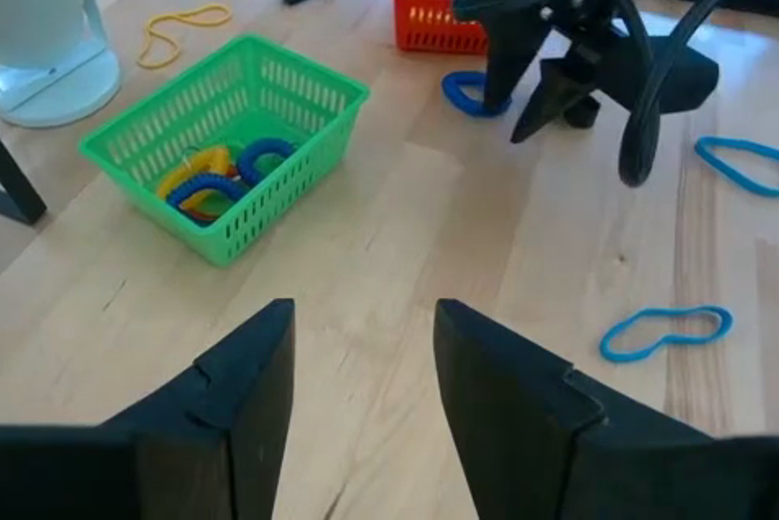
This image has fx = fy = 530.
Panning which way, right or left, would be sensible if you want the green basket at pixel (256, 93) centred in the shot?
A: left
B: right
A: left
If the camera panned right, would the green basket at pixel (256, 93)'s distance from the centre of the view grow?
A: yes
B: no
A: yes
